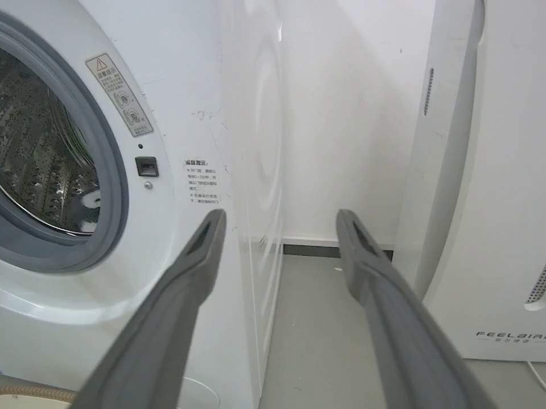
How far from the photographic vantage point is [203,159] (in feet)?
0.884

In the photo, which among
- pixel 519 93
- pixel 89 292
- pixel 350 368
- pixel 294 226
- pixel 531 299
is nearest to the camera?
pixel 519 93

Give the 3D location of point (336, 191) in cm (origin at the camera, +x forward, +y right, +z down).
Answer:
(81.1, 18.3, -3.9)

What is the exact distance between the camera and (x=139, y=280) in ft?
1.256

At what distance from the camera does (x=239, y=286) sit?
1.106 ft

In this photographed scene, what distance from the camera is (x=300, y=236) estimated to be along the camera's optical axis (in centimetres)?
89.7

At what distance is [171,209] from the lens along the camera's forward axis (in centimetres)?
32.2

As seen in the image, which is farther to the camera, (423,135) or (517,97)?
(423,135)

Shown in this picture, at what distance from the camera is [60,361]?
481mm

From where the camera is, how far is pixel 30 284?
42.7 cm

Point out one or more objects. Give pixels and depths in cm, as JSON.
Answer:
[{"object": "white FEELBIRD appliance", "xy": [528, 170], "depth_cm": 37.2}, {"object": "washing machine", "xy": [180, 113], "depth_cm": 25.3}]

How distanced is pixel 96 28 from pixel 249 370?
453mm

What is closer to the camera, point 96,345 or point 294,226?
point 96,345

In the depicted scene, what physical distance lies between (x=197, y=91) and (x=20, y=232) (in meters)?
0.426

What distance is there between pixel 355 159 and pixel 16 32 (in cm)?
69.1

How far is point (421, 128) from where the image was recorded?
51.5 centimetres

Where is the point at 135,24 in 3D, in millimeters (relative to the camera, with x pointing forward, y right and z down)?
(226, -114, -149)

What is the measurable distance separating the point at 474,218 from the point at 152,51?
0.470 metres
